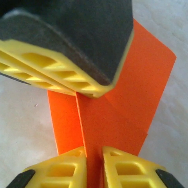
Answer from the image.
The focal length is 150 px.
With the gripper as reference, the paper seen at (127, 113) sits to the right.
